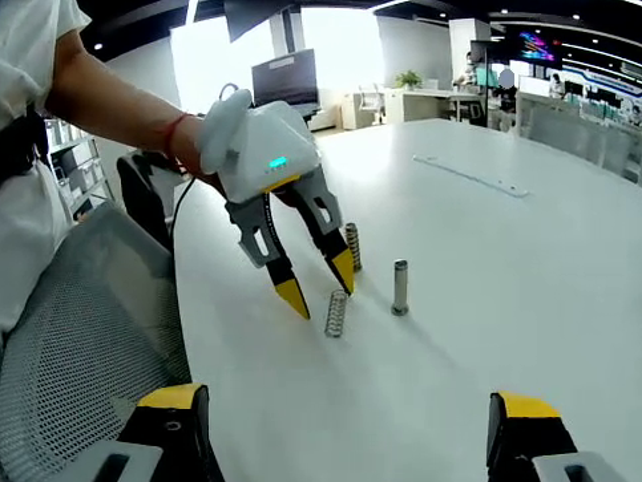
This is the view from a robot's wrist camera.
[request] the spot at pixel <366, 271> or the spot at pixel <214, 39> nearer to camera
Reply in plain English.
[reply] In the depth comparison of the spot at pixel <366, 271> and the spot at pixel <214, 39>, the closer one is the spot at pixel <366, 271>.
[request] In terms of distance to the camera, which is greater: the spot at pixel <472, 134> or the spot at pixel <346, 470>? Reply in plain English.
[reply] Of the two, the spot at pixel <472, 134> and the spot at pixel <346, 470>, the farther is the spot at pixel <472, 134>.
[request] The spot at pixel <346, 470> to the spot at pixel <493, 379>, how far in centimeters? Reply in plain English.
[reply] The spot at pixel <346, 470> and the spot at pixel <493, 379> are 14 cm apart.
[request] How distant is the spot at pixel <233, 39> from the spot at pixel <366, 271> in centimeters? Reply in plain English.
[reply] The direct distance between the spot at pixel <366, 271> and the spot at pixel <233, 39> works out to 129 cm.
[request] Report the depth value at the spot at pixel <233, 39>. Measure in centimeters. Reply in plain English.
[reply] From the viewpoint of this photo, the spot at pixel <233, 39> is 102 cm away.
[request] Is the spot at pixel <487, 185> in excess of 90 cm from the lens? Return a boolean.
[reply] False
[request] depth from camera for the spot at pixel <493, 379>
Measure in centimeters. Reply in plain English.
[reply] The depth of the spot at pixel <493, 379> is 18 cm.
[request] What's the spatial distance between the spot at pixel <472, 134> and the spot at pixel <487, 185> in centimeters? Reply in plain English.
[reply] As the crow flies, the spot at pixel <472, 134> to the spot at pixel <487, 185> is 52 cm.
